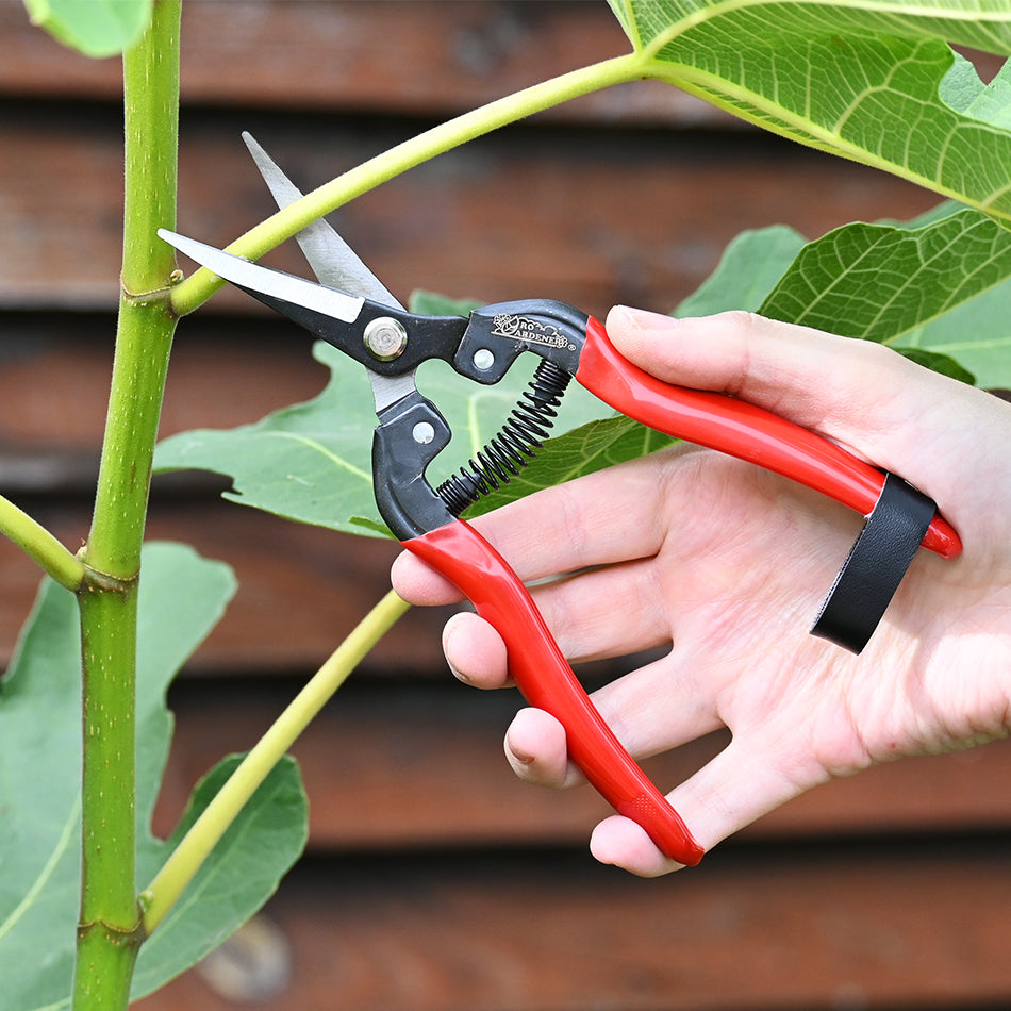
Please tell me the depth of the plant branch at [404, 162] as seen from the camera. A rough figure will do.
Roughly 0.34 meters from the viewpoint.
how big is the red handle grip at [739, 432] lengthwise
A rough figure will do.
It measures roughly 0.09 meters.
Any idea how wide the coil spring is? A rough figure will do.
0.01 meters, roughly.
